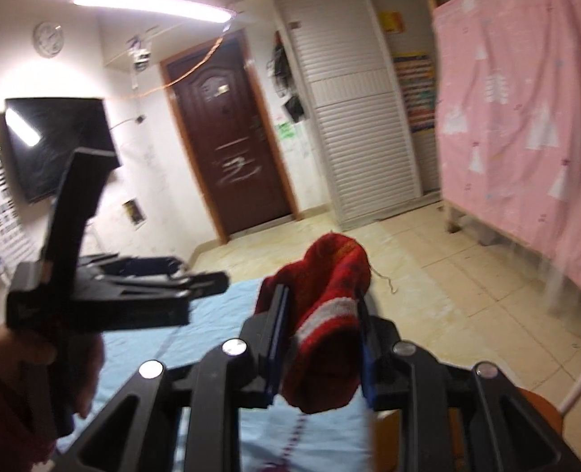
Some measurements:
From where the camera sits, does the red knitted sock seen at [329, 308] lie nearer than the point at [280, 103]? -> yes
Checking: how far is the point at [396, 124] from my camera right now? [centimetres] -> Depth: 194.4 cm.
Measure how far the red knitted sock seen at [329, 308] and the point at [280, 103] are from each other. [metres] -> Looks like 2.617 m.
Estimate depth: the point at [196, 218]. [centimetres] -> Close to 277.7 cm.
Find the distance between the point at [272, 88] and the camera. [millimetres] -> I'd say 2330 mm.
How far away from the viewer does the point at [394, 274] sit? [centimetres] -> Its depth is about 154.2 cm.
